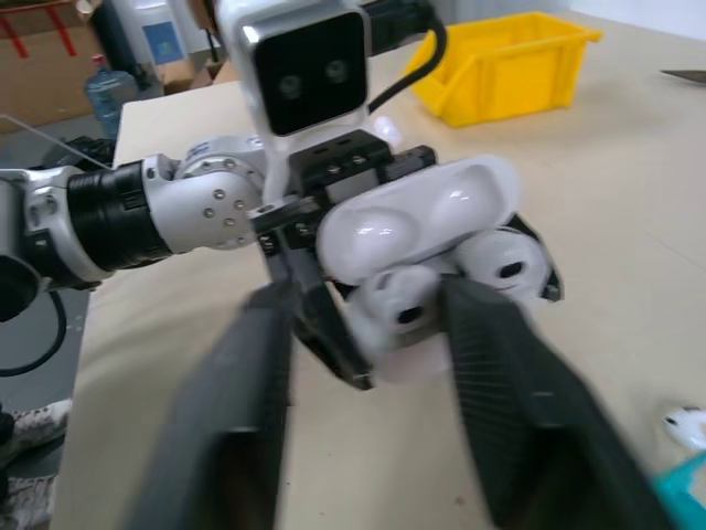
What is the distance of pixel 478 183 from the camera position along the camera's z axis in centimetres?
11.7

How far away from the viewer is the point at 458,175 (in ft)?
0.382

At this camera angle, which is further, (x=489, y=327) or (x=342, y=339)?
(x=342, y=339)

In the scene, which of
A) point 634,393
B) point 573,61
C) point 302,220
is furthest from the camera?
point 573,61

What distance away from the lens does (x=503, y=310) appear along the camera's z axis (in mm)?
78

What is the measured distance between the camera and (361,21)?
153 millimetres

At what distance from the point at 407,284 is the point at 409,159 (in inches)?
3.11

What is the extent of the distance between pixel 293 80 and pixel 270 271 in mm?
69

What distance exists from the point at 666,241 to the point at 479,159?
0.276 metres

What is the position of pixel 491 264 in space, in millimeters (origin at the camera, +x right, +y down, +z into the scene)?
(37, 0, 112)

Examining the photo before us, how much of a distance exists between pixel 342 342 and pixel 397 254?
0.031 m

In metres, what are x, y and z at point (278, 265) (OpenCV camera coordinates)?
(-0.025, 0.001, 0.160)

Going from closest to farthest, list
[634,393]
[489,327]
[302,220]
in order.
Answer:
[489,327] → [302,220] → [634,393]

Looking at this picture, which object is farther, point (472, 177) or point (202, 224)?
point (202, 224)

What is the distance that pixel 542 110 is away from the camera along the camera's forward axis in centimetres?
50.8

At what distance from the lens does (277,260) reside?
0.526ft

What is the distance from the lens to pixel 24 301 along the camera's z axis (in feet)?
0.745

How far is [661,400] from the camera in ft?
0.711

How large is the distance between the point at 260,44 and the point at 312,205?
0.186 ft

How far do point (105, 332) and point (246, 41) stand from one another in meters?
0.241

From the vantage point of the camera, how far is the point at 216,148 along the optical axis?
0.246 m

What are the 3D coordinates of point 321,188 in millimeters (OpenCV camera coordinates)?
(-10, -28, 167)
